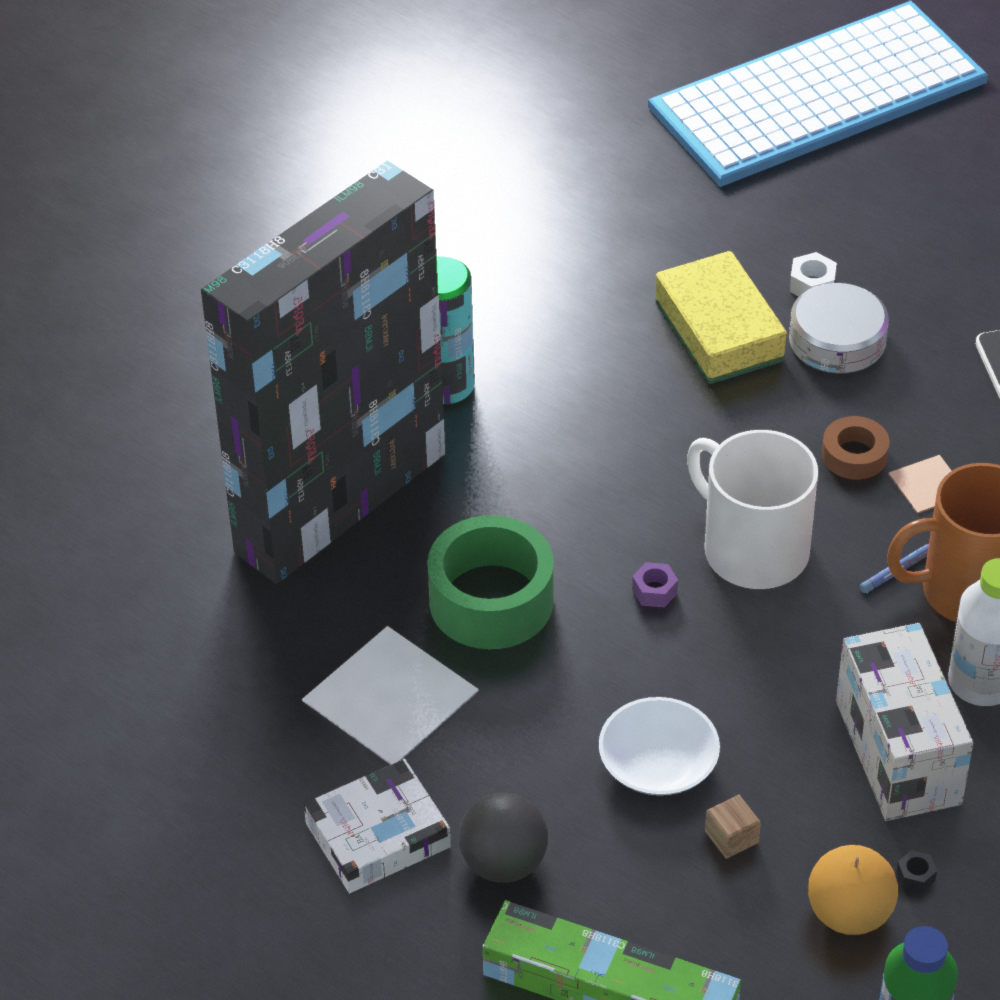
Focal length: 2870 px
Along the camera's viewing axis, the tile at x=390, y=695 is 2.26 m out.
Of the two, the mug at x=756, y=531 and the keyboard at x=816, y=92, the one nearest the camera is the mug.
The distance separating the keyboard at x=816, y=92 and the tile at x=390, y=695 is roughly 0.81 m.
The camera depth at the point at x=574, y=255 is 2.60 m.
The z-distance from the camera to the nut at x=811, y=268 is 2.57 m.
